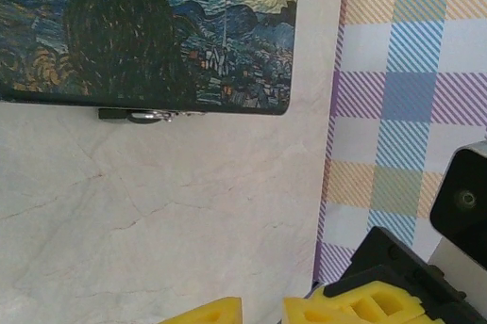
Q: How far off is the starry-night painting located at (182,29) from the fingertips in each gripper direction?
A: The fingertips need to go 4.2 cm to the left, 5.6 cm up and 14.8 cm forward.
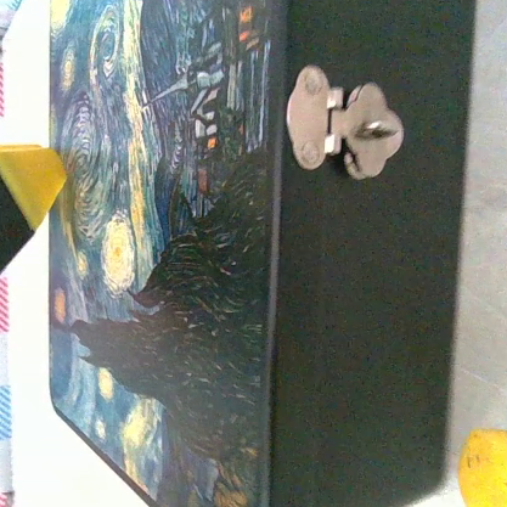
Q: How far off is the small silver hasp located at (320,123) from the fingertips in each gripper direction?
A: The fingertips need to go 2.2 cm to the right, 5.7 cm up and 4.0 cm forward.
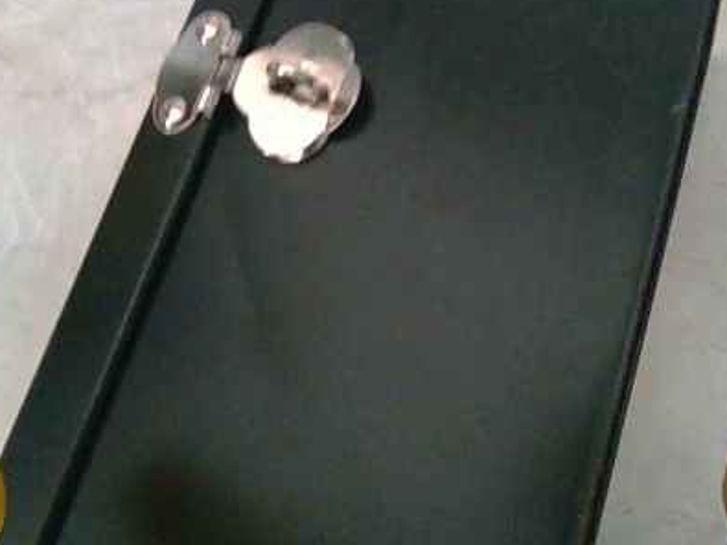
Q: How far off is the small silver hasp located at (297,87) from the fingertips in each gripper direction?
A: The fingertips need to go 1.0 cm to the left, 3.7 cm up and 4.4 cm forward.
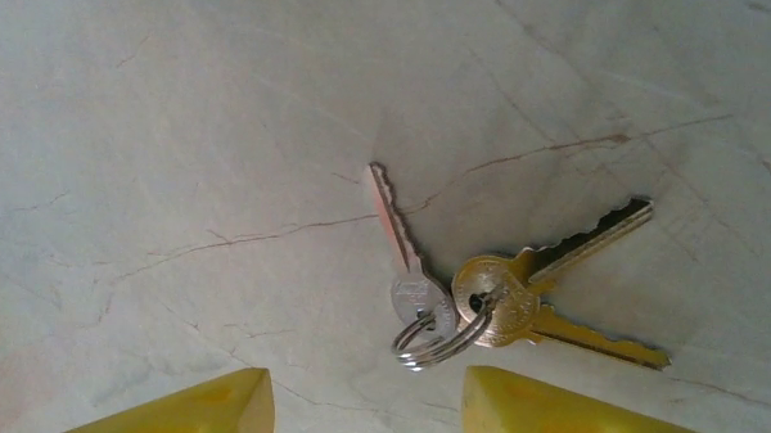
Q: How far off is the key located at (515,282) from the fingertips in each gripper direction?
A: The fingertips need to go 2.8 cm to the right, 1.8 cm up and 1.0 cm forward.
